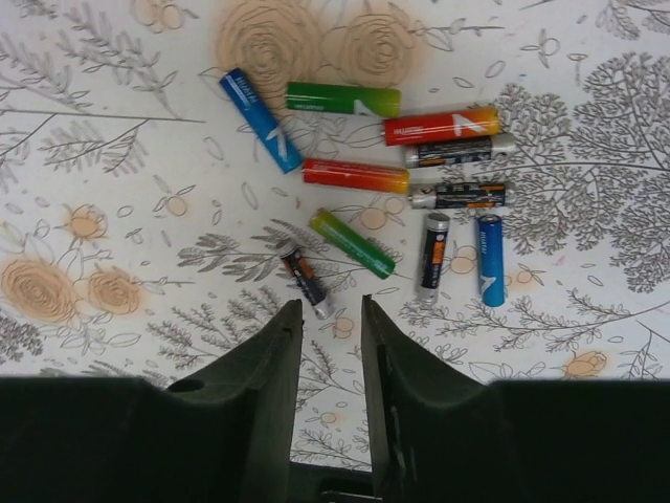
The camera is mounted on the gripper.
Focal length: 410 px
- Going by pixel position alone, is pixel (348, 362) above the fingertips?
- No.
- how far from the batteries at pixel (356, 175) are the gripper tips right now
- 2.1 in.
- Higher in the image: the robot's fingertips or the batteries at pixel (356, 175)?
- The batteries at pixel (356, 175).
